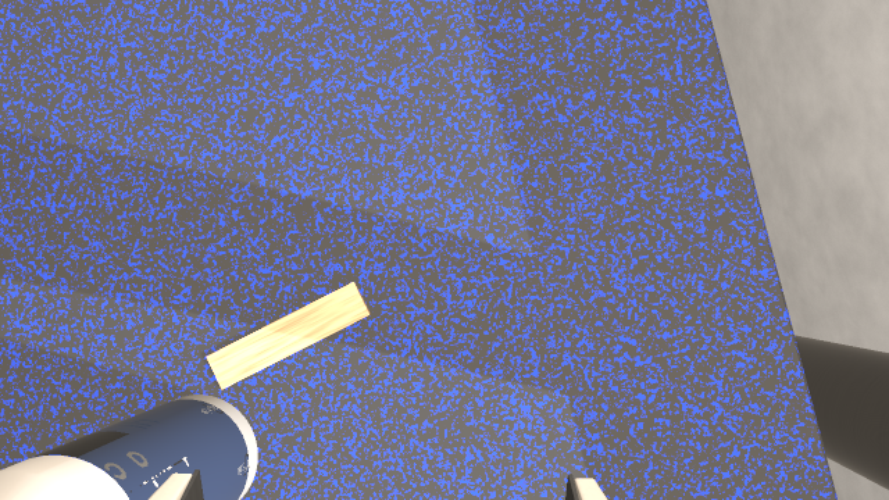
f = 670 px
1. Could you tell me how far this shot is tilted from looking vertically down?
Roughly 4°
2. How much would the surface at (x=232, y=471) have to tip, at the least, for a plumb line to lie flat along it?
Roughly 0°
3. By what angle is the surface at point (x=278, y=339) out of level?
Roughly 0°
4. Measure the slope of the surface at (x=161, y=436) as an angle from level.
Roughly 90°
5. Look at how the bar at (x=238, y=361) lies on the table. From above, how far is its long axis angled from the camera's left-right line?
Roughly 27°
